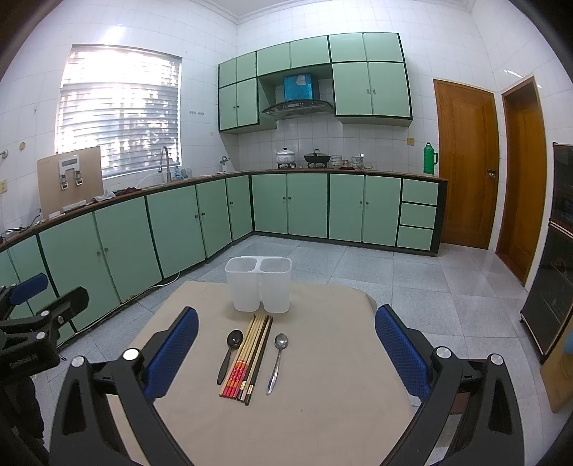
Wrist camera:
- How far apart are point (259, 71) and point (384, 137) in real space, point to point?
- Roughly 171 cm.
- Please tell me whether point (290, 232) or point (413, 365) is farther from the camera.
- Point (290, 232).
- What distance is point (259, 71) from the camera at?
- Roughly 205 cm.
